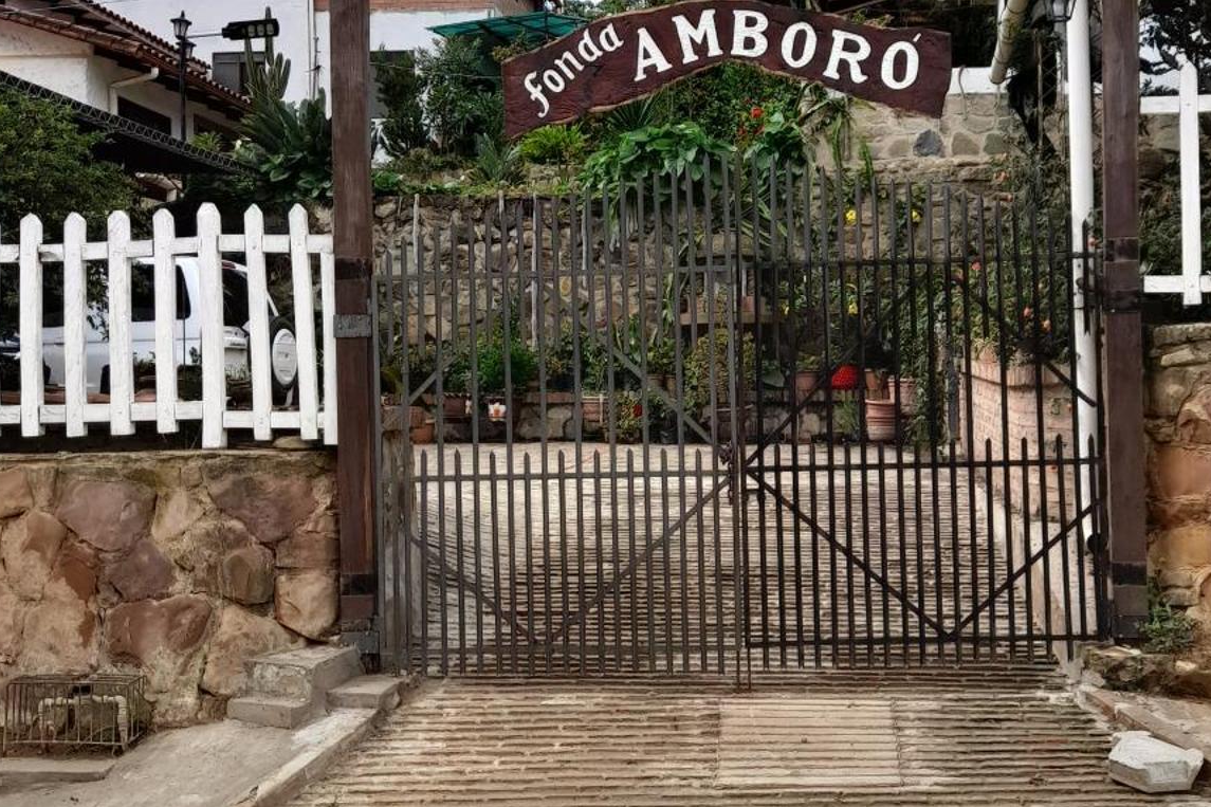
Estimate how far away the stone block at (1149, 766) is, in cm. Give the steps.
Edges: (1109, 751), (1197, 780)
Actual size: about 35.3 cm
Size in the image = sqrt((1197 - 1109)^2 + (780 - 751)^2) = 93 px
Focal length: about 1510 px
Depth = focal length * actual size / size in the image = 1510 * 35.3 / 93 = 573.2 cm
